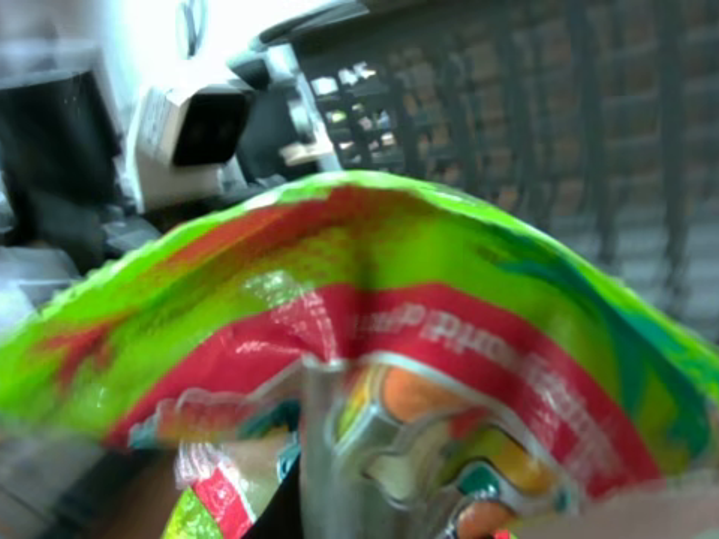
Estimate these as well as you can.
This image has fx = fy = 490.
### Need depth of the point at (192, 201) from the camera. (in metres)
The point at (192, 201) appears at a camera distance of 0.26m.

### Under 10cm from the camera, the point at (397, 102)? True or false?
false

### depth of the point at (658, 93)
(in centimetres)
The z-distance from the camera to the point at (658, 93) is 23cm.

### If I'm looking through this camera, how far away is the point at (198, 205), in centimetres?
The point at (198, 205) appears at a camera distance of 27cm.

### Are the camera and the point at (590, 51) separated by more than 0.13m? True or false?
true

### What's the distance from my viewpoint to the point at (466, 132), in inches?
Looking through the camera, the point at (466, 132) is about 11in away.

